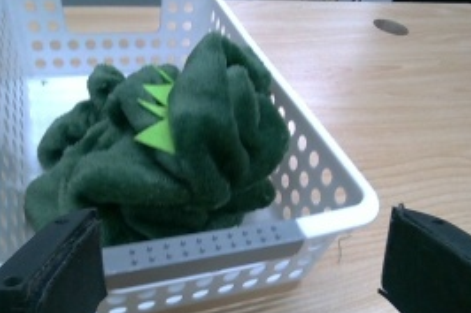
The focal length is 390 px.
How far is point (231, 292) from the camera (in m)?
0.211
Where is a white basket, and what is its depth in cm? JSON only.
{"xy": [179, 271], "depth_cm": 14.8}
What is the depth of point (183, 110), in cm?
17.0
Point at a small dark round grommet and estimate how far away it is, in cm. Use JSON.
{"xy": [386, 25], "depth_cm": 52.6}
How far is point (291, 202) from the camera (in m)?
0.238
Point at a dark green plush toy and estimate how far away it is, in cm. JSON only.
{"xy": [163, 151], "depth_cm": 17.1}
